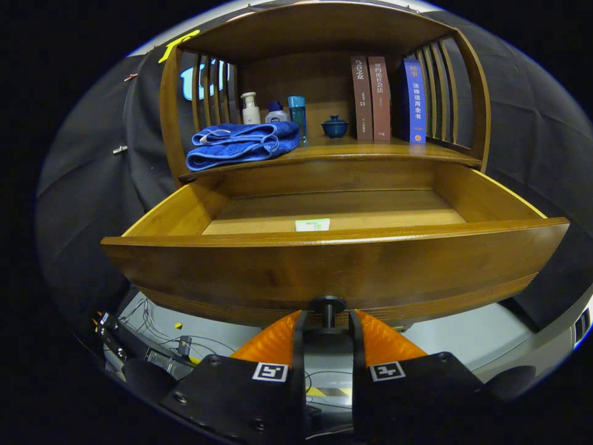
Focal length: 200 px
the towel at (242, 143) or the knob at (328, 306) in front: knob
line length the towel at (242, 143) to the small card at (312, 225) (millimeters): 191
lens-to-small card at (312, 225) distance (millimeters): 334
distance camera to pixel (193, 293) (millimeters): 161
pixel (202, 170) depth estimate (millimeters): 313
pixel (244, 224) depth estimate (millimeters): 375
